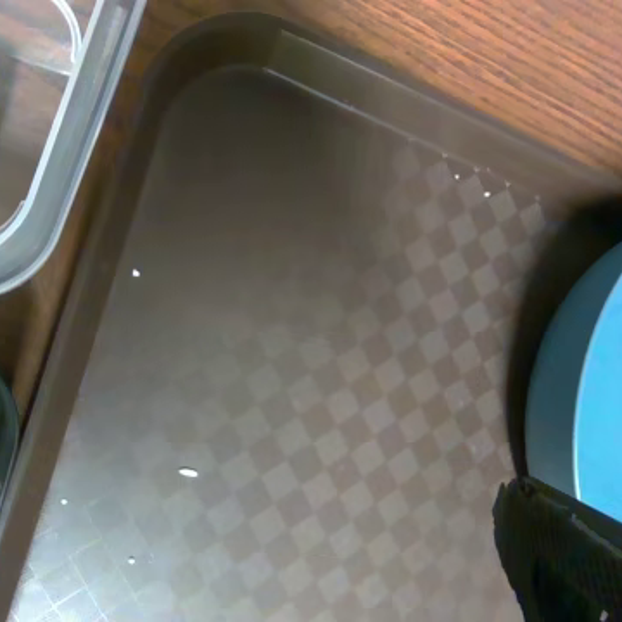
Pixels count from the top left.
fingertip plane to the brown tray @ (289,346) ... 12 cm.
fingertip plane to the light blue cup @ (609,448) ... 14 cm.
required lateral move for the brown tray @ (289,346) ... Right.
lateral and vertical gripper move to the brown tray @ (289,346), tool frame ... 2 cm right; 4 cm down.
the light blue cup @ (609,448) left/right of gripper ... Right.
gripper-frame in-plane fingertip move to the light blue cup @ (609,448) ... 18 cm right; 10 cm down.
